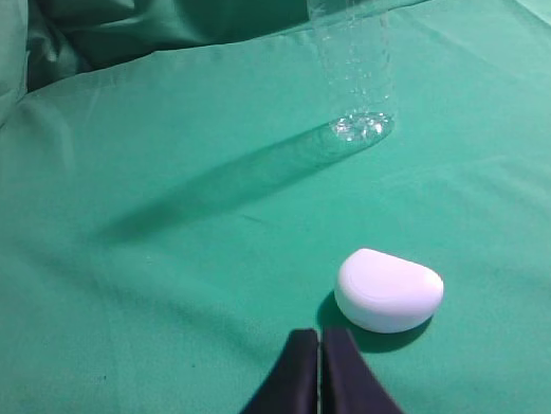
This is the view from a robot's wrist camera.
Q1. Calculate the tool-frame translation, excluding approach, that aligns the gripper with the bottle located at (348, 21).
A1. 0.021 m to the right, 0.078 m up

Q2. How far is the bottle located at (348, 21) beyond where the jaws currently end, along the gripper axis?
A2. 0.293 m

